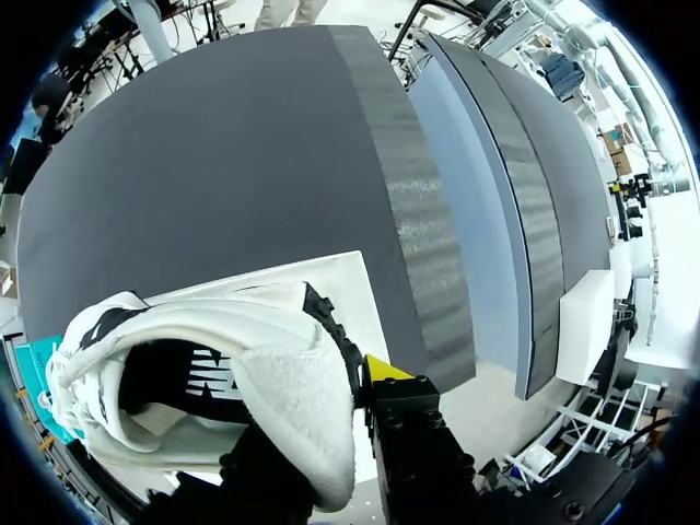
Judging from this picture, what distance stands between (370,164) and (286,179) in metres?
0.15

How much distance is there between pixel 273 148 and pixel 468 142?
54.3 centimetres

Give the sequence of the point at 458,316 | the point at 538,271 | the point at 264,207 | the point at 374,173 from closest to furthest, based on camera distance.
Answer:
1. the point at 264,207
2. the point at 374,173
3. the point at 458,316
4. the point at 538,271

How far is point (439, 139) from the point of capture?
64.1 centimetres

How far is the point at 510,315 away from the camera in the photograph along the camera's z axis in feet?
1.80

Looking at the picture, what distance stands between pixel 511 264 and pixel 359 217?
46.3 centimetres

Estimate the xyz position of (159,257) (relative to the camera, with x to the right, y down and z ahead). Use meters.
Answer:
(-0.323, -0.018, 0.298)

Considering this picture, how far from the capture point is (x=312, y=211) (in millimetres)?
353

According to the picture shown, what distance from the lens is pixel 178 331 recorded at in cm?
7.0

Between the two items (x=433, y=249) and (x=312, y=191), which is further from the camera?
(x=433, y=249)

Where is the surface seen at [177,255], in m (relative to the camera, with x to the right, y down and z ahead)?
(-0.282, -0.021, 0.306)

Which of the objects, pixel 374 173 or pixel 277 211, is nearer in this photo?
pixel 277 211

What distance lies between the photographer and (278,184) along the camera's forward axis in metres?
0.34

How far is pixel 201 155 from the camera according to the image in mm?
316

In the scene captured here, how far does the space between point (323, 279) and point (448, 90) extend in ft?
2.43

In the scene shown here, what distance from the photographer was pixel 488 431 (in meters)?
1.38

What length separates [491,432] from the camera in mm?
1387
